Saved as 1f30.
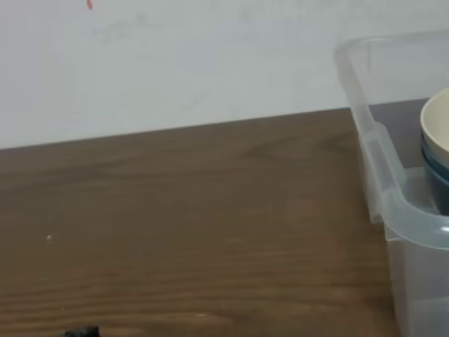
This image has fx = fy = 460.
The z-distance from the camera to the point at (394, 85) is 39 centimetres.
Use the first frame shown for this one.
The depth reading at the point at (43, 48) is 61 centimetres.
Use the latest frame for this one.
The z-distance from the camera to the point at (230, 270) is 37 centimetres.
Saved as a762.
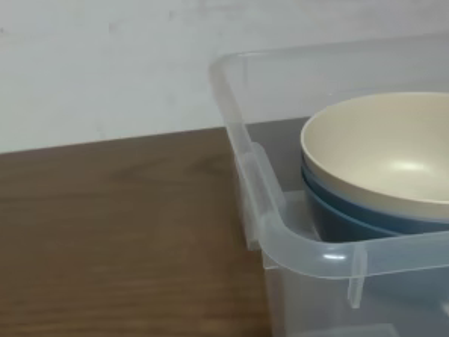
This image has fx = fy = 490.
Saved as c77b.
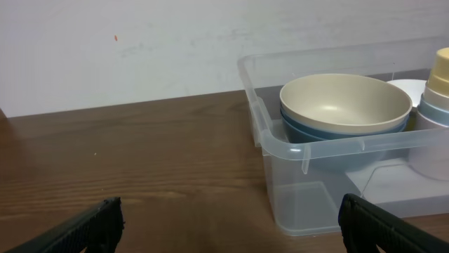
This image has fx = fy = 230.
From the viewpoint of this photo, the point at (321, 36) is 56 centimetres away.
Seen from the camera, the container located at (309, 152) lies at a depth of 18 centimetres.
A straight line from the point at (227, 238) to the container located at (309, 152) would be 15 centimetres long.
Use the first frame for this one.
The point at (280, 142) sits 55 centimetres from the camera.
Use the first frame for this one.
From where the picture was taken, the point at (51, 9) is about 59 centimetres away.
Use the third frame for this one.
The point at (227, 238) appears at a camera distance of 26 centimetres.
